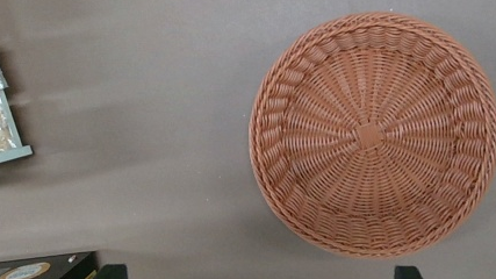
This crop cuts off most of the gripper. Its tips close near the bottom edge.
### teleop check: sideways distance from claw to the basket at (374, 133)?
For the basket at (374, 133): 11.1 cm to the right.

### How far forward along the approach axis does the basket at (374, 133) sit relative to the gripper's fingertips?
Approximately 40.6 cm.

